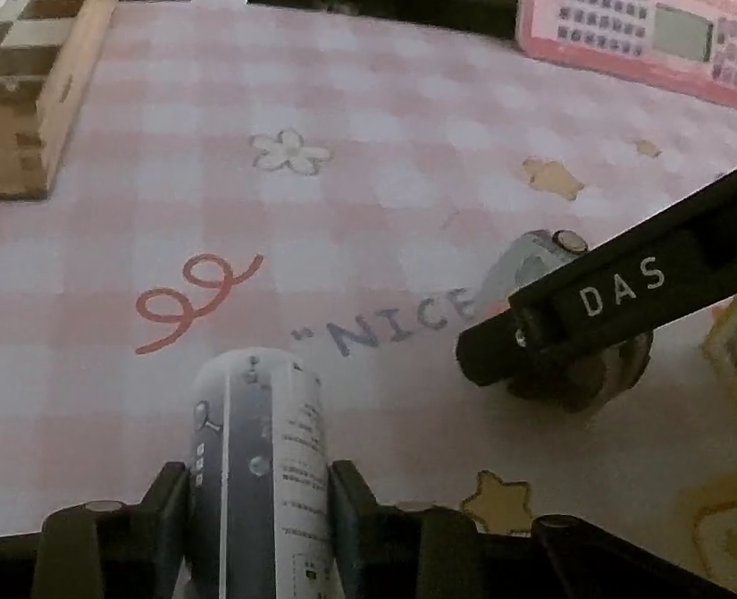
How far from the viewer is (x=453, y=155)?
33.8cm

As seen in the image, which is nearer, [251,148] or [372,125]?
[251,148]

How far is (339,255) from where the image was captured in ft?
0.869

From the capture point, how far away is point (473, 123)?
36.9 cm

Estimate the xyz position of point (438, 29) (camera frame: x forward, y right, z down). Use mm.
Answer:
(461, 56, -196)

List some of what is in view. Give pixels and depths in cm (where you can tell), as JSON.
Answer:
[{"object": "tabletop", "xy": [173, 165], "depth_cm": 28.5}, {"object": "truck", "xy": [540, 259]}, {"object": "tube", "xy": [263, 487], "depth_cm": 12.5}]

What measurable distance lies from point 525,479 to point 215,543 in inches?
4.91

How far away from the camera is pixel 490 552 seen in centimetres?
9.4

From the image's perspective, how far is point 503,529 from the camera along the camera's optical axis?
195 mm

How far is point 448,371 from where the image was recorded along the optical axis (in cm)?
23.5

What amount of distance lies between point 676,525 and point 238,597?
6.70 inches

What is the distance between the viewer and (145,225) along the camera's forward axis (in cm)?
25.4

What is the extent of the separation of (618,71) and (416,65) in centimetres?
18.8

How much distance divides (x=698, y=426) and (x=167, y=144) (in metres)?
0.263

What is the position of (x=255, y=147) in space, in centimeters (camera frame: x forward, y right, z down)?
(30.6, -5.2, -7.2)

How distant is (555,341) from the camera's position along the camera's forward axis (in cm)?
13.1

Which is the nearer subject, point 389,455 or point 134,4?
point 389,455

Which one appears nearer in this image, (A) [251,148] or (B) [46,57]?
(B) [46,57]
